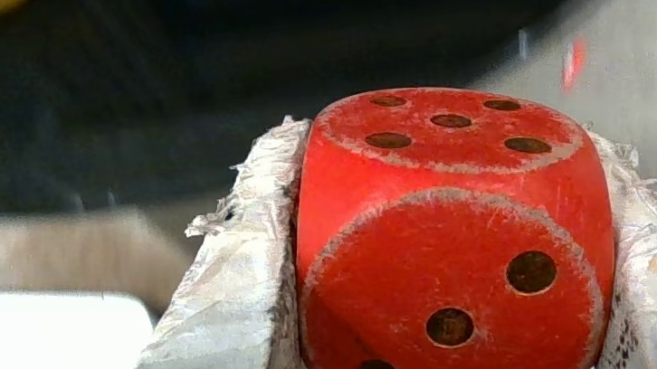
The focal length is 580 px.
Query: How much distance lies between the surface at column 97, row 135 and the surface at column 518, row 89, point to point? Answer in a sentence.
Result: The segment joining the surface at column 97, row 135 and the surface at column 518, row 89 has a length of 22.4 inches.
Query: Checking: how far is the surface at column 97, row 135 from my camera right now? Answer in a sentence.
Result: The distance from the camera to the surface at column 97, row 135 is 12.0 inches.
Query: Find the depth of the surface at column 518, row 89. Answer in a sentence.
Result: Along the camera's viewing axis, the surface at column 518, row 89 is 28.9 inches out.
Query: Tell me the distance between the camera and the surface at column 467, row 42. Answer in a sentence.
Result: Looking through the camera, the surface at column 467, row 42 is about 11.6 inches away.
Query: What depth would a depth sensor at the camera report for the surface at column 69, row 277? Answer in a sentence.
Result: The estimated depth of the surface at column 69, row 277 from the camera is 29.4 inches.
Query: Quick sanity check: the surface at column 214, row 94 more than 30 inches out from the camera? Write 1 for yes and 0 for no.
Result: 0
